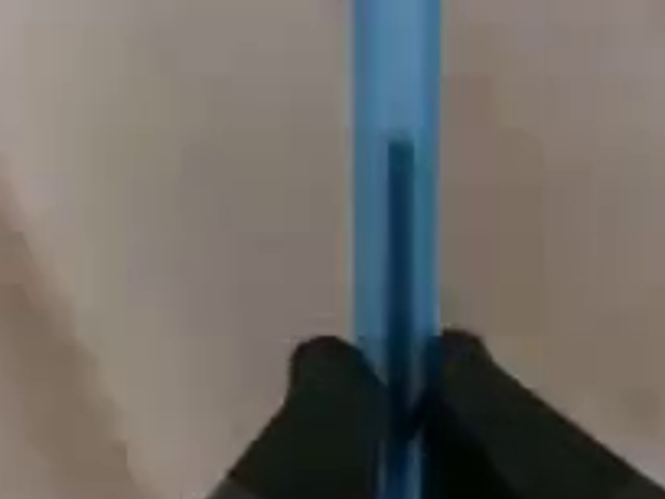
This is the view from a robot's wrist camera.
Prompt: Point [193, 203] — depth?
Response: 12.5 centimeters

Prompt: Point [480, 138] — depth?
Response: 12.2 centimeters

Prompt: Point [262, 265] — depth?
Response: 12.6 centimeters

